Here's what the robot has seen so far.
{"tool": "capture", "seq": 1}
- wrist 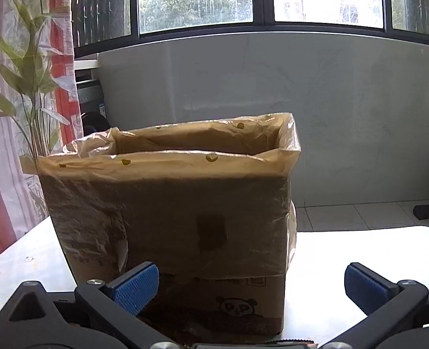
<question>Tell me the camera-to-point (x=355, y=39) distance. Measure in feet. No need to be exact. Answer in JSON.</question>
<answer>{"estimate_ft": 4}</answer>
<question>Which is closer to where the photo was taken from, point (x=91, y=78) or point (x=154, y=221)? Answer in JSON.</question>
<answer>{"estimate": "point (x=154, y=221)"}</answer>
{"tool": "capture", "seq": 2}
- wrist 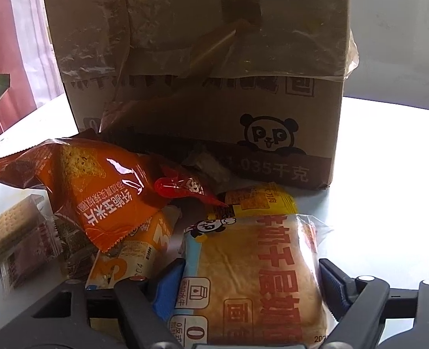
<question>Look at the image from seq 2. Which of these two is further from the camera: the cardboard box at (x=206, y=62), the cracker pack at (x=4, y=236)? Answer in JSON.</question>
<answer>{"estimate": "cracker pack"}</answer>
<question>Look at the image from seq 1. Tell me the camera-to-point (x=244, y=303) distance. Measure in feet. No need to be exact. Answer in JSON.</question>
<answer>{"estimate_ft": 1}</answer>
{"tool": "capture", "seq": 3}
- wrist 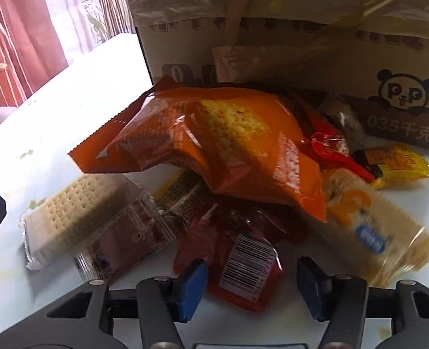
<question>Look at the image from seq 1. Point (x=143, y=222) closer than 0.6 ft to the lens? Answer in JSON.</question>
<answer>{"estimate": false}</answer>
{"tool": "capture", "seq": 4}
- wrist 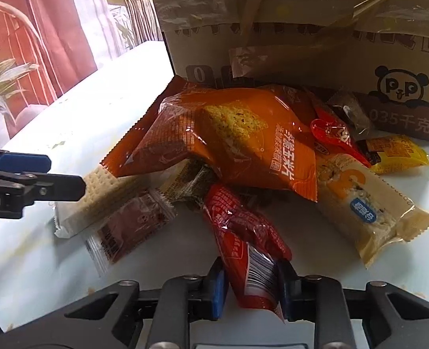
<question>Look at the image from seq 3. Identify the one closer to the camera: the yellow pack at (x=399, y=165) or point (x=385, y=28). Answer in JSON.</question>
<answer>{"estimate": "point (x=385, y=28)"}</answer>
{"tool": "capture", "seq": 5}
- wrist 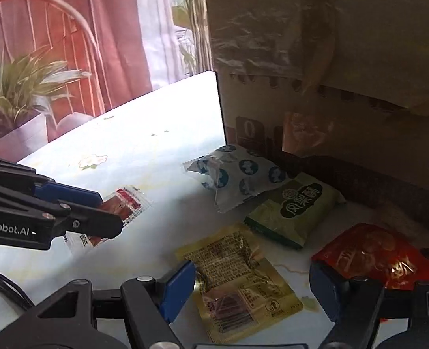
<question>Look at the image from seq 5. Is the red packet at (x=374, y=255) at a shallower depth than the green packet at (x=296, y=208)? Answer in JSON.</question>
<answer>{"estimate": true}</answer>
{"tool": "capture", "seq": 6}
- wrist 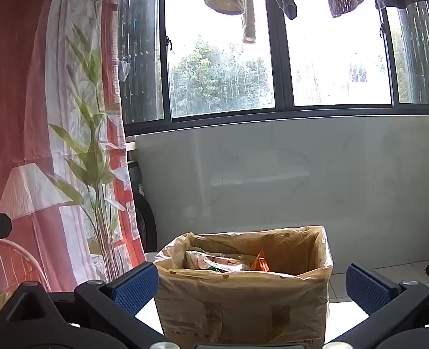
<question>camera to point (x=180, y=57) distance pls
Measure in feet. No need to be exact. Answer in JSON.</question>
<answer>{"estimate_ft": 6}</answer>
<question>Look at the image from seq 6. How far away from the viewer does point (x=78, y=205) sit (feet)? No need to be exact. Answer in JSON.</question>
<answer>{"estimate_ft": 3}</answer>
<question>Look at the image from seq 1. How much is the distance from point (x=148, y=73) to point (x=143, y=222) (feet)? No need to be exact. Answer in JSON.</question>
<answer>{"estimate_ft": 4}</answer>
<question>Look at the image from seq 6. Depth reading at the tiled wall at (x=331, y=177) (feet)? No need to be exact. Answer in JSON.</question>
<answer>{"estimate_ft": 5}</answer>
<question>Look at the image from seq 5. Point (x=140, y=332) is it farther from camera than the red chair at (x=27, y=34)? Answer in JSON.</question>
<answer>{"estimate": false}</answer>
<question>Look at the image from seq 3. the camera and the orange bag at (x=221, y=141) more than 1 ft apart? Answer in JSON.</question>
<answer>{"estimate": false}</answer>
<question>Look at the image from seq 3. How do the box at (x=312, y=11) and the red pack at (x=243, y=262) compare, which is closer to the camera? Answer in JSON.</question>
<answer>{"estimate": "red pack"}</answer>
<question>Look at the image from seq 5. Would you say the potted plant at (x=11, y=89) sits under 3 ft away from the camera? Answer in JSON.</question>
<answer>{"estimate": true}</answer>
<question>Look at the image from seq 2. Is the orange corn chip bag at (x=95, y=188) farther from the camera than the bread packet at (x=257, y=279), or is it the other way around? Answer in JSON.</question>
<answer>{"estimate": "orange corn chip bag"}</answer>
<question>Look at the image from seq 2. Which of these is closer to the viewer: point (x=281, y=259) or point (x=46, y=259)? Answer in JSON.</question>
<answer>{"estimate": "point (x=281, y=259)"}</answer>
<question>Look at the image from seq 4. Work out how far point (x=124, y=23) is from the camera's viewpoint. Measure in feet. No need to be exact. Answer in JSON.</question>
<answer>{"estimate_ft": 2}</answer>
